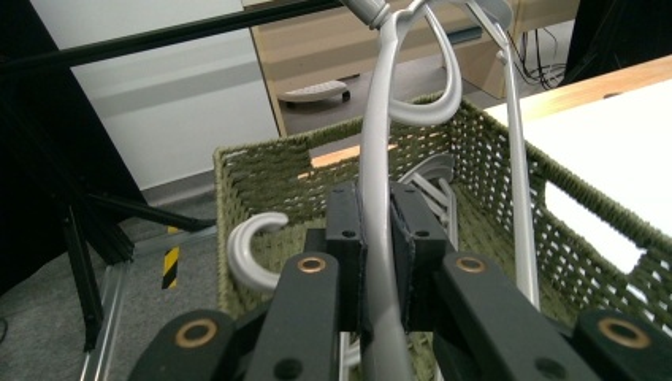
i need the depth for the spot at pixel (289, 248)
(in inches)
14.9
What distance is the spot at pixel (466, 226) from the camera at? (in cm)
36.7
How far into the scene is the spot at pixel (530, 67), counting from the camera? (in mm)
1825
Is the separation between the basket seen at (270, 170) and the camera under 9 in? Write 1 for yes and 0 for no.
0
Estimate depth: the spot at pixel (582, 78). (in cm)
148.6
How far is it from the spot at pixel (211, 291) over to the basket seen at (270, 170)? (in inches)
35.2
